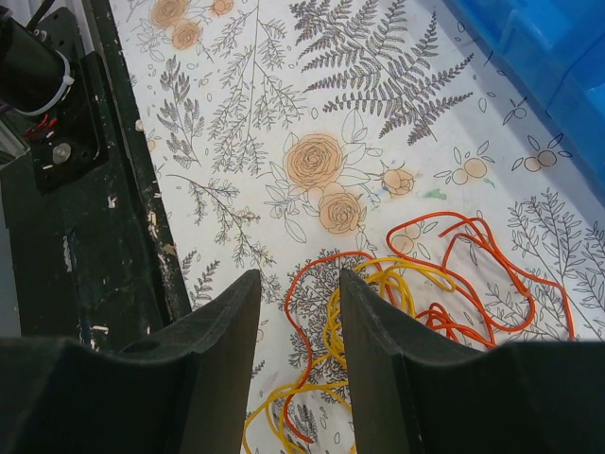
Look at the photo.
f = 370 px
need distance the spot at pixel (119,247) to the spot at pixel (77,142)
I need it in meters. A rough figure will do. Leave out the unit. 0.11
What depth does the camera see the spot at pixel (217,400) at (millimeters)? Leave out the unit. 77
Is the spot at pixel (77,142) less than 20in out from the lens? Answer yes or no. Yes
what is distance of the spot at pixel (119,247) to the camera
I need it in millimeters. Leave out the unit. 282
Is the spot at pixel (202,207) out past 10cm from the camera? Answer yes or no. Yes
